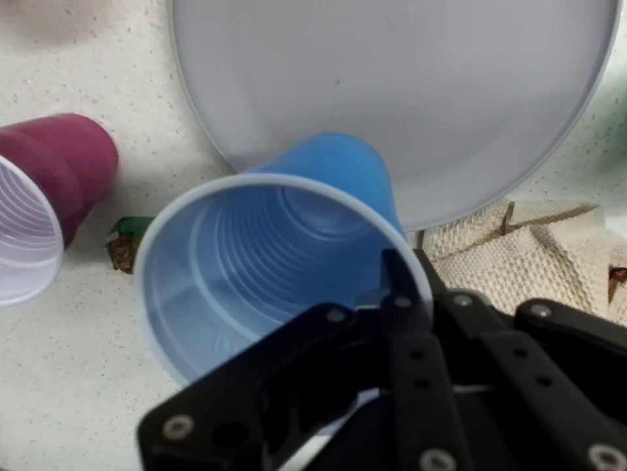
<question>Find the depth of the crumpled beige cloth seen at (517,261). Use a full sentence.</question>
<answer>Measured from the camera, the crumpled beige cloth seen at (517,261) is 0.350 metres away.</answer>
<question>What distance is the surface at (457,51) from the camera at? Use a full sentence.</question>
<answer>The distance between the lens and the surface at (457,51) is 0.300 metres.</answer>
<question>Which object lies further away from the lens, the purple cup seen at (73,157) or the surface at (247,114)? Use a full sentence.</question>
<answer>Looking at the purple cup seen at (73,157) and the surface at (247,114), the one further back is the surface at (247,114).</answer>
<question>Please report the distance between the lens and the surface at (518,349). Use a full sentence.</question>
<answer>Measured from the camera, the surface at (518,349) is 0.098 metres away.</answer>
<question>How much distance separates the camera from the surface at (102,435)? Use a full sentence.</question>
<answer>The z-distance from the camera to the surface at (102,435) is 0.465 metres.</answer>
